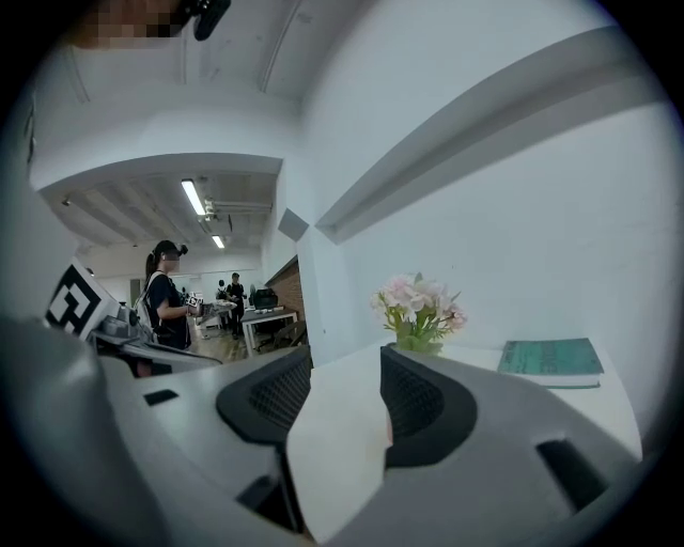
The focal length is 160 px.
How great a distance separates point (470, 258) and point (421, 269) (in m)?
0.198

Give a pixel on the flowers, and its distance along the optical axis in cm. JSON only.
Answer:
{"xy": [419, 301], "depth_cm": 19.9}

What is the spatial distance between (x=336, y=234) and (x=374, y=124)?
2.462 feet

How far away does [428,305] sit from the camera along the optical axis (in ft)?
0.666

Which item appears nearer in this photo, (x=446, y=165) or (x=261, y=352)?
(x=446, y=165)

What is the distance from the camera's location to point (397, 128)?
17.49 inches

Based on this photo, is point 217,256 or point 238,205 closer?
point 238,205

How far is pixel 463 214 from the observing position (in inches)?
17.67

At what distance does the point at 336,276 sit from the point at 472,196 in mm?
901

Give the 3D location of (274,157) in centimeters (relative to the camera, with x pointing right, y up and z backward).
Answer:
(-57.7, 92.6, -112.7)

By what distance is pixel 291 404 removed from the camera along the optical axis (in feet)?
0.227

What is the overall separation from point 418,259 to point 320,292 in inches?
26.05

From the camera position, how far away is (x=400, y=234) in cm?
68.6

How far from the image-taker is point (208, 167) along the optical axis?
0.991 meters

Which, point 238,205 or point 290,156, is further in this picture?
point 238,205

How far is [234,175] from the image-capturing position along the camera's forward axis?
2.309 metres

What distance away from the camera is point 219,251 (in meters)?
4.479

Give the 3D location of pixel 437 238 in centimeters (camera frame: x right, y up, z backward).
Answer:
(34.9, 10.9, -53.9)
